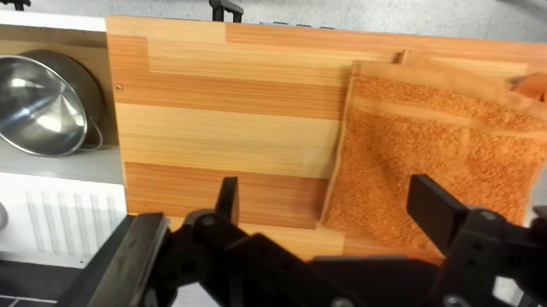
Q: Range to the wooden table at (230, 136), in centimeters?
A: 30.1
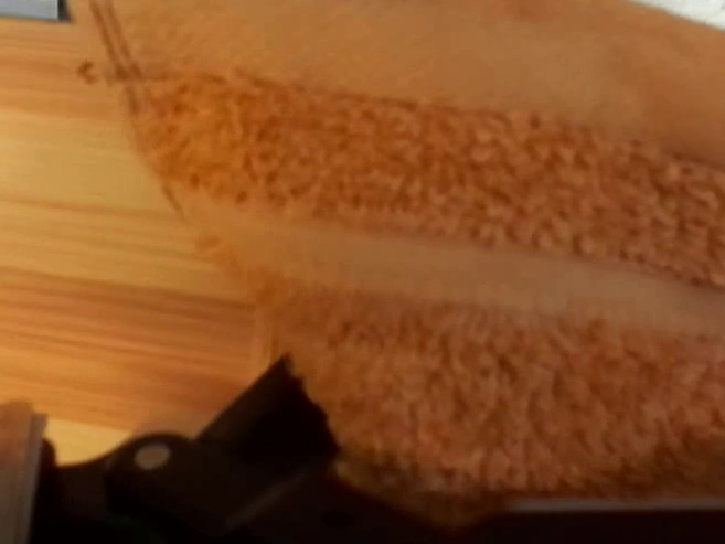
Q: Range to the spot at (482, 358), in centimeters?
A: 11.9
